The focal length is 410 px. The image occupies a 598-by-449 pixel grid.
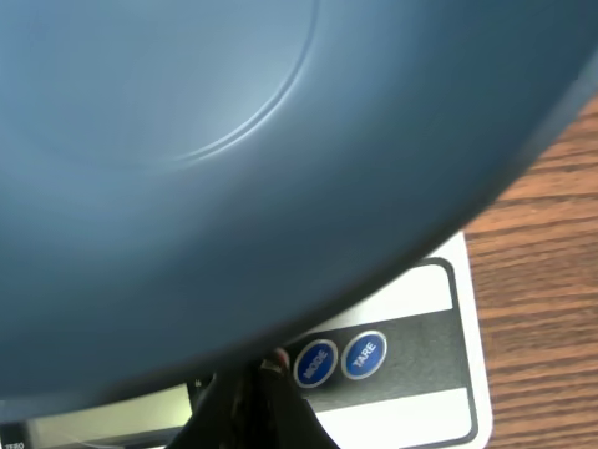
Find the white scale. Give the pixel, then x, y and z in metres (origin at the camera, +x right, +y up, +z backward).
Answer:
[446,399], at (0.043, -0.051, -0.122)

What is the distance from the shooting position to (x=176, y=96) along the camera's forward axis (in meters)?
0.11

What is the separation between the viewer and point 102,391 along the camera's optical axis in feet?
0.13

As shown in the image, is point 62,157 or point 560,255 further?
point 560,255

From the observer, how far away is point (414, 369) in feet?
0.40

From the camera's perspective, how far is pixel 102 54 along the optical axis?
0.368 feet

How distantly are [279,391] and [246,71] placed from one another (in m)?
0.09

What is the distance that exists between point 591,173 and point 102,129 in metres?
0.16

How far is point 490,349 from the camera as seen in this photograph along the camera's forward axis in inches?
5.49

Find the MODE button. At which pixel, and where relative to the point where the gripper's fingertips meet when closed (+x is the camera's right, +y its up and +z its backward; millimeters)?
(315, 363), offset (15, -7, -24)

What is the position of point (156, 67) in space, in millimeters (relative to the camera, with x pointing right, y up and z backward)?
(-41, 45, -113)

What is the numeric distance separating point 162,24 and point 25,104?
0.150ft

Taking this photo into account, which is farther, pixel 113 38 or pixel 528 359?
pixel 528 359

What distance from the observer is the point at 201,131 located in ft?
0.37

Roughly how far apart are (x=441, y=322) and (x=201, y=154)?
0.275ft

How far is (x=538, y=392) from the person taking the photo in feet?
0.46

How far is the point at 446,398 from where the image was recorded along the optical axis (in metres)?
0.12

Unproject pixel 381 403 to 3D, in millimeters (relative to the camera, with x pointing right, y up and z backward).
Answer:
(24, -52, -121)
